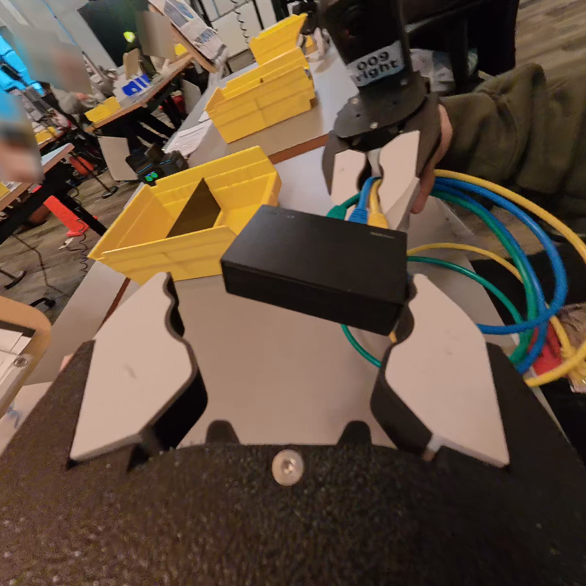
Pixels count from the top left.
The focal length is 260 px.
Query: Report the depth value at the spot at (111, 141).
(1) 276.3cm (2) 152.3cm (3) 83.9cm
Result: (1) 276.3cm
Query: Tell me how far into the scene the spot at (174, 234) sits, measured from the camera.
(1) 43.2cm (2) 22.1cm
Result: (1) 43.2cm
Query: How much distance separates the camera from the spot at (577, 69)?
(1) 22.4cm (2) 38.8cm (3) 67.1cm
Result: (1) 22.4cm
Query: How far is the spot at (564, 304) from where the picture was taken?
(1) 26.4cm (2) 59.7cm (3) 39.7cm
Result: (1) 26.4cm
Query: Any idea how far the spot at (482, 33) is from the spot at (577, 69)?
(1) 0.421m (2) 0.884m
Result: (2) 0.884m
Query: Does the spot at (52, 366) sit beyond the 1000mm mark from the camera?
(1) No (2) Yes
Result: (1) No
